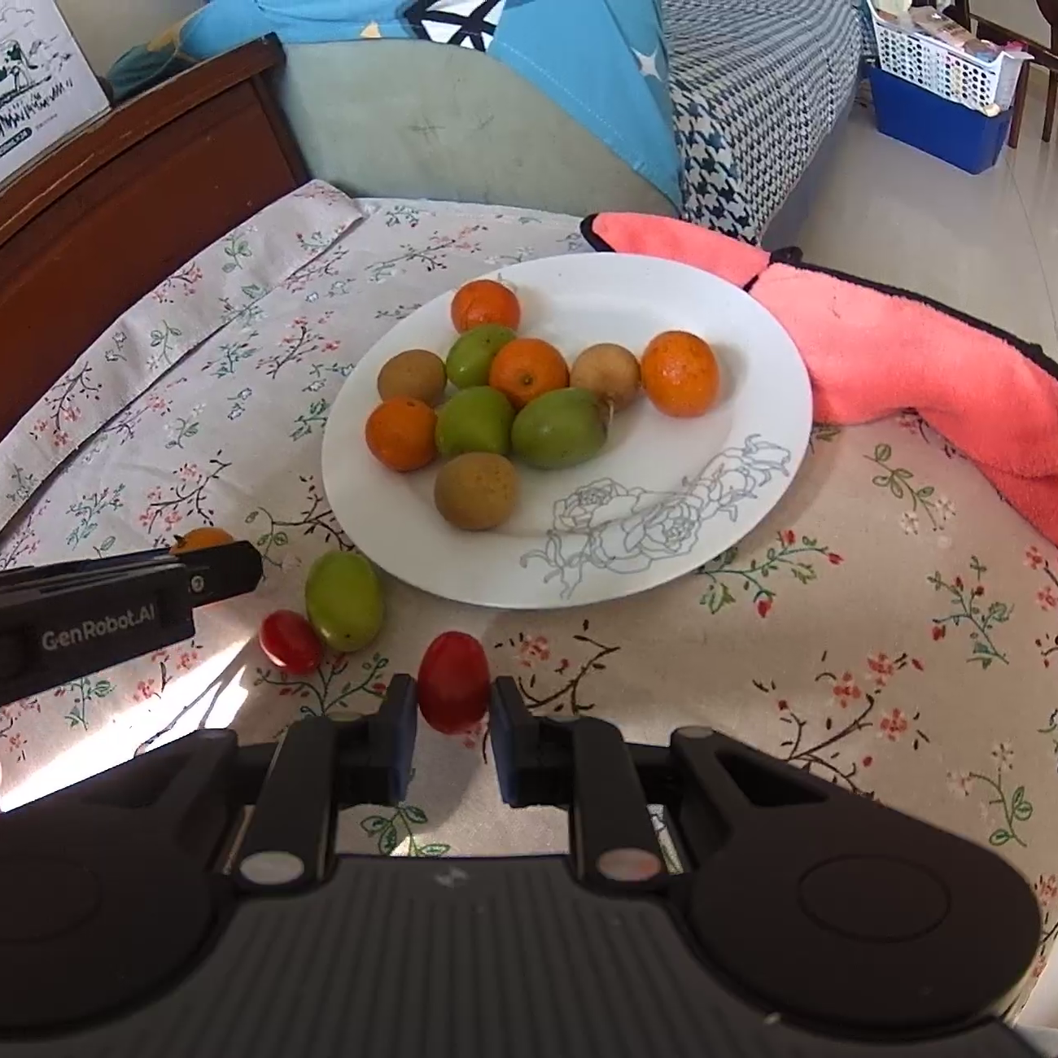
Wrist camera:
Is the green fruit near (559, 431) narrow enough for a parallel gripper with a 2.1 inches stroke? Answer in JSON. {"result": true}
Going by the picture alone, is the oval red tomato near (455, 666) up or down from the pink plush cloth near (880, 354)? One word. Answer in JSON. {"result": "down"}
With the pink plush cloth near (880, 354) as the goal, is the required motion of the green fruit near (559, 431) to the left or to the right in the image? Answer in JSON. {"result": "right"}
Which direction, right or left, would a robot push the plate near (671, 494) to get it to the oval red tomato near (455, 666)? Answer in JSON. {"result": "left"}
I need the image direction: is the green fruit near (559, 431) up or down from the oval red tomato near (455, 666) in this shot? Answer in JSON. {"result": "up"}
